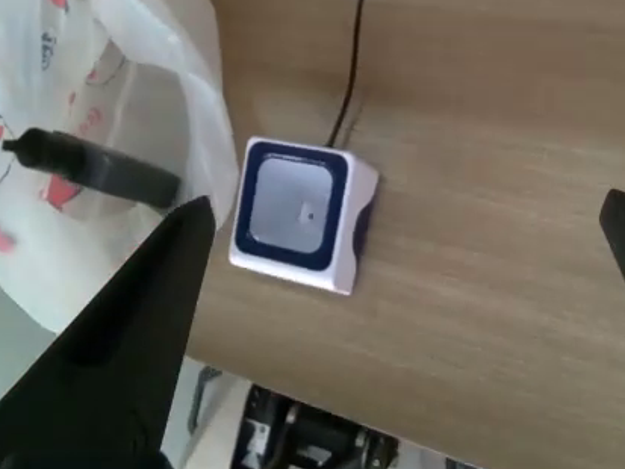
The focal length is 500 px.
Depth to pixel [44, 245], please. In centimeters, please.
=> 44.9 centimeters.
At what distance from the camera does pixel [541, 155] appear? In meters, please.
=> 0.371 meters.
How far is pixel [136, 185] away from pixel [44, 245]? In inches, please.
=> 3.6 inches.
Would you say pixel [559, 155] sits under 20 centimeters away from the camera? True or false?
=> False.
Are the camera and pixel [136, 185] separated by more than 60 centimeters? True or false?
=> False.
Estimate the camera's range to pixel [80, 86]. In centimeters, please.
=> 51.5 centimeters.
